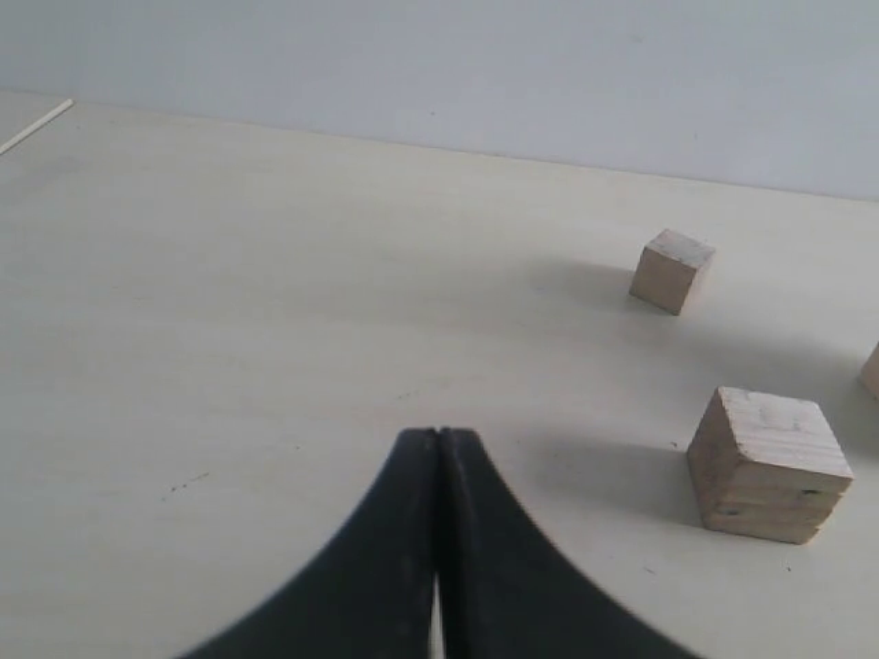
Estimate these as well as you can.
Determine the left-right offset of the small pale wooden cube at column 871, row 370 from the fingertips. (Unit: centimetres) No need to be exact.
Right by 27 centimetres.
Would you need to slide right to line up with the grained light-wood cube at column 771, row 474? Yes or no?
Yes.
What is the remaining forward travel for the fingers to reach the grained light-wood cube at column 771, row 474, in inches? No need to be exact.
6 inches.
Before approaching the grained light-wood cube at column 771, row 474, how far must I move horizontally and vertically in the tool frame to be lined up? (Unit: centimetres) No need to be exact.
Right by 15 centimetres, down by 11 centimetres.
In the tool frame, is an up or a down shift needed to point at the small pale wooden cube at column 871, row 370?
Down.
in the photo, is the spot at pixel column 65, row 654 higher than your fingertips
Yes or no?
No.
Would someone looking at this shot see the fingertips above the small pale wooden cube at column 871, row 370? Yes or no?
No.
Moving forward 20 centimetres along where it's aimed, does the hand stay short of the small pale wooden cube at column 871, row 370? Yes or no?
Yes.
